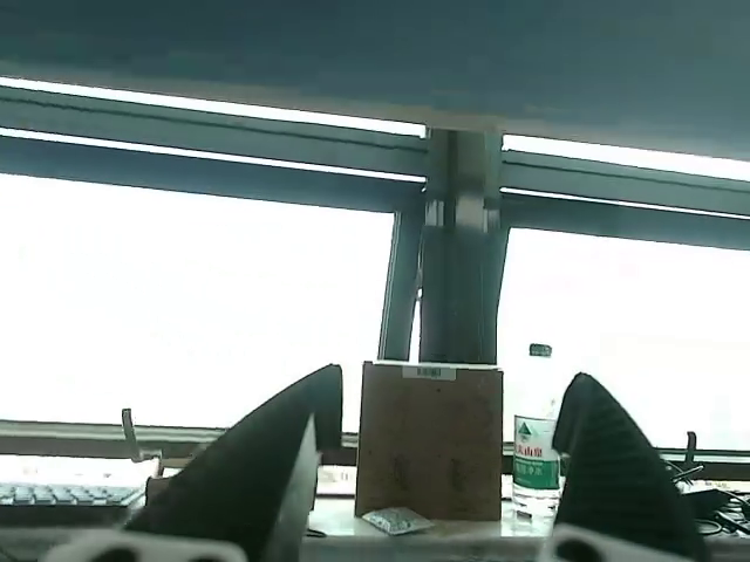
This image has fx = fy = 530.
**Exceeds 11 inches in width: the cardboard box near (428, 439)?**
nope

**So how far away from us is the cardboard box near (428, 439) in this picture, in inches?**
about 24.9 inches

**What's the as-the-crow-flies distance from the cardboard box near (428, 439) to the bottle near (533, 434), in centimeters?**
about 14.4 centimeters

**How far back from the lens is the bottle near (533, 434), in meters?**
about 0.674 meters

